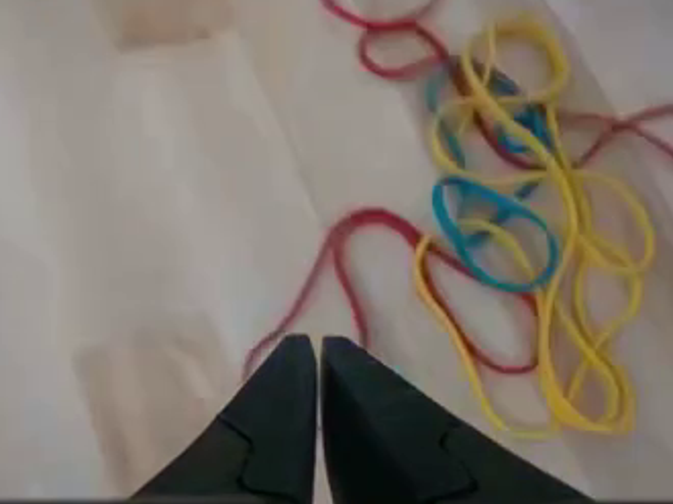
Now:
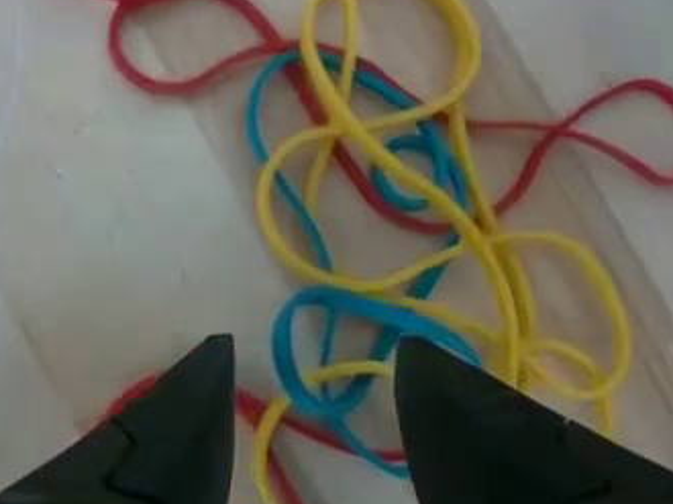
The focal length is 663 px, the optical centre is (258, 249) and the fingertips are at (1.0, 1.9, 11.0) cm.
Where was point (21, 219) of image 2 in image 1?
[309, 130]
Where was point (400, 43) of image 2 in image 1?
[520, 64]
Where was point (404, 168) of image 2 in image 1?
[516, 127]
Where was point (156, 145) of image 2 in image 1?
[378, 100]
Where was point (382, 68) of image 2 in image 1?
[507, 75]
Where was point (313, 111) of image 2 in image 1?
[463, 91]
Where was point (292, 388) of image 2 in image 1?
[439, 224]
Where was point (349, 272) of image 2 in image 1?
[476, 171]
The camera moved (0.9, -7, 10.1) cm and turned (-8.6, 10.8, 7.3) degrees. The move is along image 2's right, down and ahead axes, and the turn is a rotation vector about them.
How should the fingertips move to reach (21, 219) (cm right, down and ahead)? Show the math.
In image 1: (309, 130)
Lens distortion: small
Corrected for the turn = (309, 130) rotated by (8.6, -10.8, -7.3) degrees = (160, 25)
Shift in y = 25 - 219 = -194 px
Pixels from centre = 25 - 249 = -224 px
Depth = (focal length * move down - pixels from centre * move ahead) / shift = (663 * (-7) - (-224) * 10.1) / (-194) = (-4641 - (-2262.4)) / (-194) = -2378.6 / (-194) = 12.3 cm
Right of the camera = (x - centre x) * depth / focal length = (21 - 258) * 12.3 / 663 = -4.4 cm
Down from the camera = (y - centre y) * depth / focal length = (219 - 249) * 12.3 / 663 = -0.6 cm
From the fingertips = (right, down, depth) - fingertips = (-4.4, -0.6, 12.3) - (1.0, 1.9, 11.0) = (-5.4, -2.5, 1.3) cm
Between the fingers? no
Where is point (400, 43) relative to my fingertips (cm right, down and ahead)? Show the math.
In image 1: (520, 64)
Lens distortion: small
Corrected for the turn = (520, 64) rotated by (8.6, -10.8, -7.3) degrees = (363, -61)
Shift in y = -61 - 43 = -104 px
Pixels from centre = -61 - 249 = -310 px
Depth = (focal length * move down - pixels from centre * move ahead) / shift = (663 * (-7) - (-310) * 10.1) / (-104) = (-4641 - (-3131)) / (-104) = -1510 / (-104) = 14.5 cm
Right of the camera = (x - centre x) * depth / focal length = (400 - 258) * 14.5 / 663 = 3.1 cm
Down from the camera = (y - centre y) * depth / focal length = (43 - 249) * 14.5 / 663 = -4.5 cm
From the fingertips = (right, down, depth) - fingertips = (3.1, -4.5, 14.5) - (1.0, 1.9, 11.0) = (2.1, -6.4, 3.5) cm
Between the fingers? no
